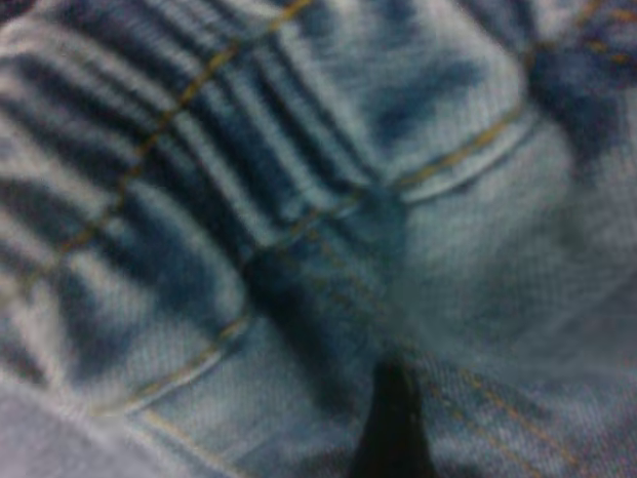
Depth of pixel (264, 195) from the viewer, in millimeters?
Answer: That's 139 mm.
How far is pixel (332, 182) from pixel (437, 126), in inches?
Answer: That's roughly 1.0 in.
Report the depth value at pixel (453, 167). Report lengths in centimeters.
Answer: Roughly 13.2 cm from the viewpoint.
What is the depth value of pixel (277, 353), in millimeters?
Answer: Somewhere near 143 mm.
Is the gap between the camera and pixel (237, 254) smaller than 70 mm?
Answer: no
